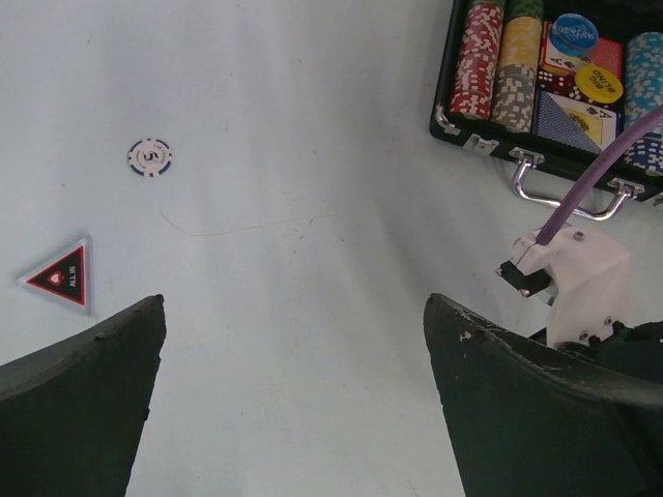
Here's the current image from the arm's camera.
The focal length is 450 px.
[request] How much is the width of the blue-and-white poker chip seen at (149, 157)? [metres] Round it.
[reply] 0.04 metres
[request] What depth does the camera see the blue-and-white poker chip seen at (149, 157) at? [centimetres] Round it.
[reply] 42 centimetres
